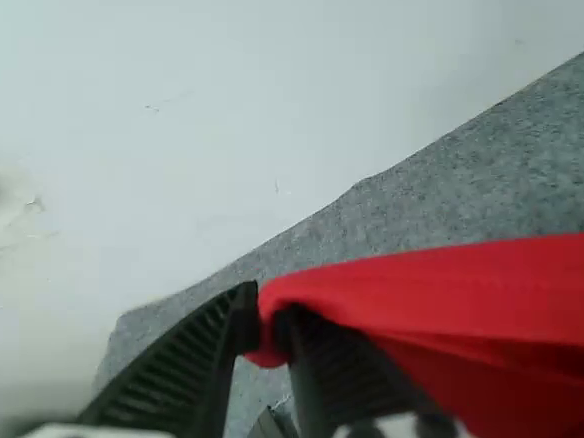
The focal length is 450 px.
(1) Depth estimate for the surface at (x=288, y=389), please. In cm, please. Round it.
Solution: 36 centimeters
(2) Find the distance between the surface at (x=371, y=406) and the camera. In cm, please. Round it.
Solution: 8 centimeters
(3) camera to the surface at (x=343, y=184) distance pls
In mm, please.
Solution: 423 millimeters
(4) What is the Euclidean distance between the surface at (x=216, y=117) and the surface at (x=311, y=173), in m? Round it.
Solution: 0.10 meters
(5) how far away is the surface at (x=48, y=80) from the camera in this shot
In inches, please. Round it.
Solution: 13 inches
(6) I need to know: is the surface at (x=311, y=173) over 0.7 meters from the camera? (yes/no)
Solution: no
